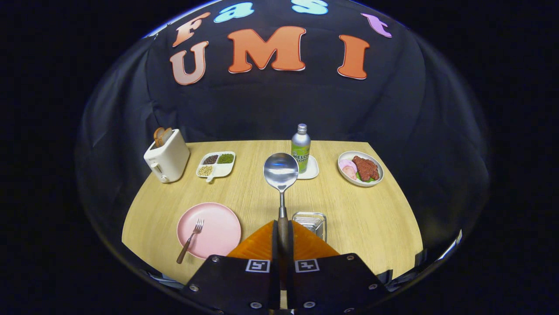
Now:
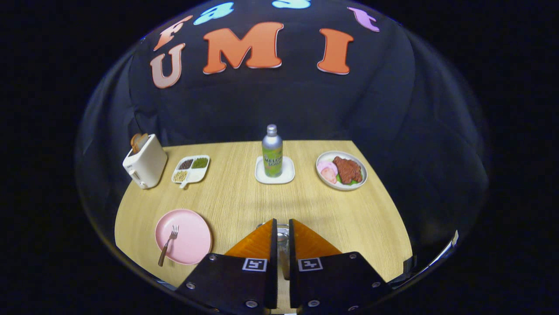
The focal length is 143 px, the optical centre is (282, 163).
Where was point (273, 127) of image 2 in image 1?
[304, 125]
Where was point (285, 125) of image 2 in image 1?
[307, 125]
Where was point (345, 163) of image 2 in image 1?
[363, 162]
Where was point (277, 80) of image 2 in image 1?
[300, 82]
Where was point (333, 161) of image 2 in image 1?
[353, 160]
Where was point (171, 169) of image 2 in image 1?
[195, 163]
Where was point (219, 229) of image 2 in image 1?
[247, 223]
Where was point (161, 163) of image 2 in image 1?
[184, 158]
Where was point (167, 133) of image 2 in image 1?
[187, 130]
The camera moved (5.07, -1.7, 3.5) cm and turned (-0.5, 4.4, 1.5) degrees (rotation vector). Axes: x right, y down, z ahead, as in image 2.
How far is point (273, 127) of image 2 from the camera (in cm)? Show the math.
Match in image 1: (304, 125)
Lens distortion: too large to triangulate
Estimated depth ≈ 36.0 cm
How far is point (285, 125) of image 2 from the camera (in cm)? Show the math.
Match in image 1: (307, 125)
Lens distortion: too large to triangulate
Estimated depth ≈ 65.8 cm
